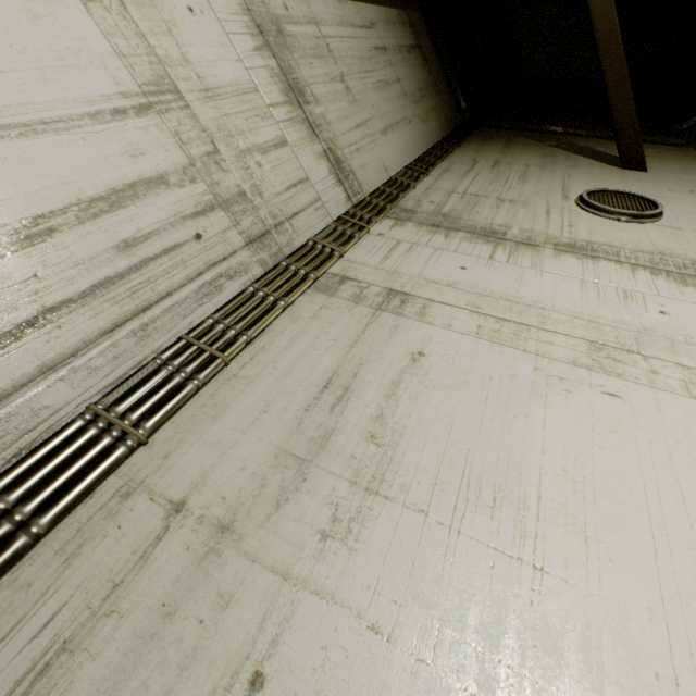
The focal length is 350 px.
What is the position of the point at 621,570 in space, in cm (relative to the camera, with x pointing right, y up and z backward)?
(96, -78, -122)

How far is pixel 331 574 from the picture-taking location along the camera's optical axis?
1200 mm

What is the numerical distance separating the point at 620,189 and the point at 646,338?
10.9 ft

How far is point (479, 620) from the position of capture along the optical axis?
1112 mm

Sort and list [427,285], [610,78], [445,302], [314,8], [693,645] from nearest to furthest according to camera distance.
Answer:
1. [693,645]
2. [445,302]
3. [427,285]
4. [314,8]
5. [610,78]

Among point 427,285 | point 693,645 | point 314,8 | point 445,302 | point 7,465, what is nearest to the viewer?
point 693,645

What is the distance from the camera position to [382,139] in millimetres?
4461

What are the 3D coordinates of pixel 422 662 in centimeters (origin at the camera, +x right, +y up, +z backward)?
(22, -94, -103)

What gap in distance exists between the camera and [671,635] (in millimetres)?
1091

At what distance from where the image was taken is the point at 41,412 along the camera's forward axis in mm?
1528

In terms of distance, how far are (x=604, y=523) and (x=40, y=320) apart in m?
2.53

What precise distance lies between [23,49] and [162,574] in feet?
8.25

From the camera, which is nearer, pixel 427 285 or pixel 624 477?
pixel 624 477

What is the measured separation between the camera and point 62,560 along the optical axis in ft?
4.00

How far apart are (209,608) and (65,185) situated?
203 cm

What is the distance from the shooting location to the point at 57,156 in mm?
1749

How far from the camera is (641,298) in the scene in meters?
2.53

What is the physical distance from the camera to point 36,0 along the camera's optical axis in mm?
1808

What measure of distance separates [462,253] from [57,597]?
315cm

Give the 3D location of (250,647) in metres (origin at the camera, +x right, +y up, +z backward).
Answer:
(-0.29, -0.91, -1.05)

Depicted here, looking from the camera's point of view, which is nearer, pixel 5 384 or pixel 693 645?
pixel 693 645

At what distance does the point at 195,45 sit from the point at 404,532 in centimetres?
339

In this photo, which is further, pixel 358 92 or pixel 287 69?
pixel 358 92
